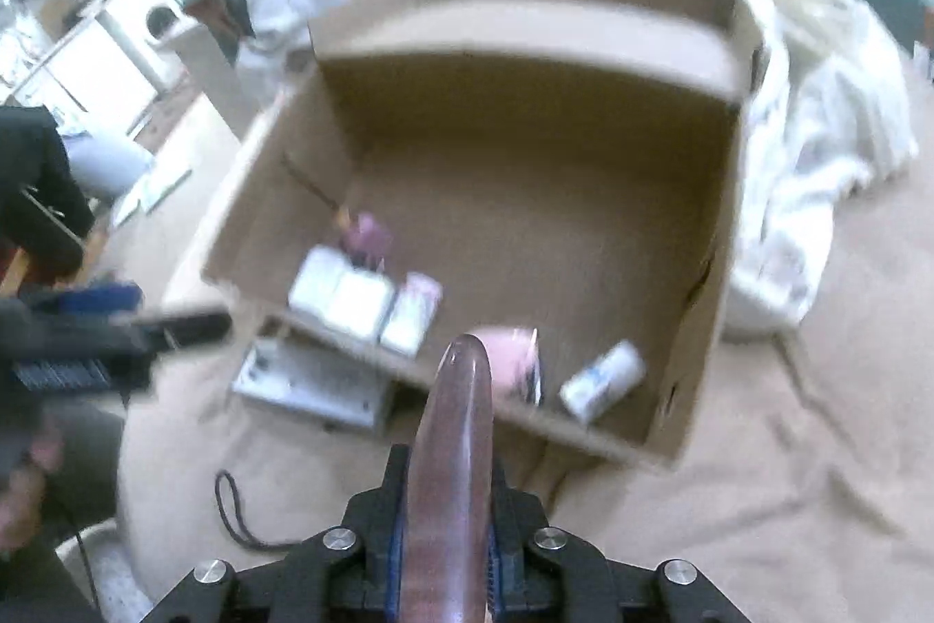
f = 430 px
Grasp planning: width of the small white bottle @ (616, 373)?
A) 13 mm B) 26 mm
B
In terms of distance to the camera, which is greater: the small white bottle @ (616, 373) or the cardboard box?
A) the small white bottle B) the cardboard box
B
